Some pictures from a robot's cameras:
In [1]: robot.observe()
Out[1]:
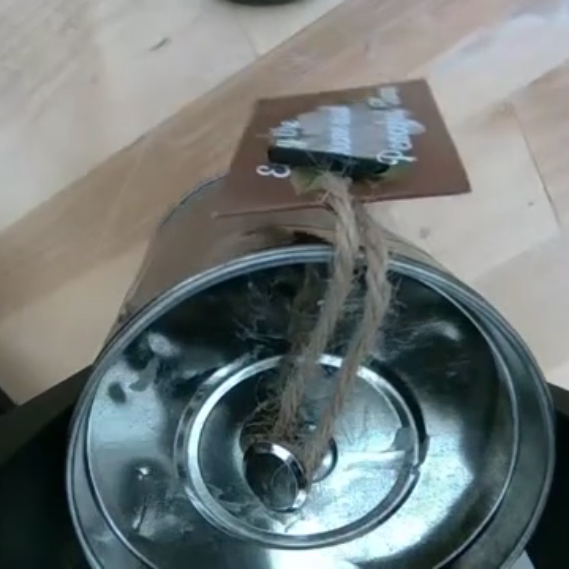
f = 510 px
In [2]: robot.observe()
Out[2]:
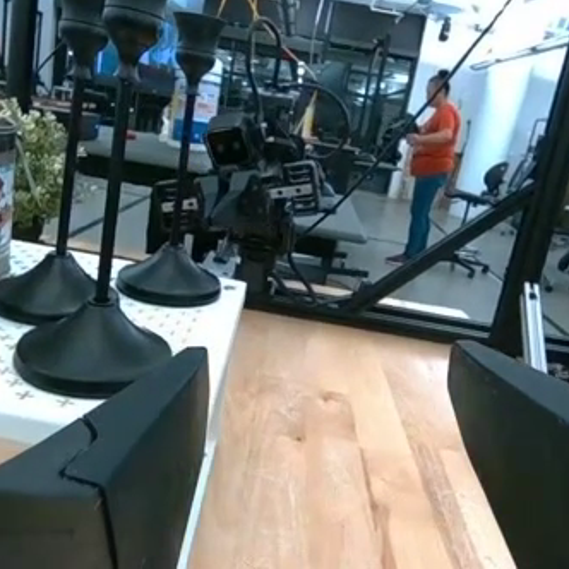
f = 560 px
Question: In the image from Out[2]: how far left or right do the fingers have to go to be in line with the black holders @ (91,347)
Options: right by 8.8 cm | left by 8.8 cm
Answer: left by 8.8 cm

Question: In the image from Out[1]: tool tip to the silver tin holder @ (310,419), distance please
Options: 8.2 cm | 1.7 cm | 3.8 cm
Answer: 3.8 cm

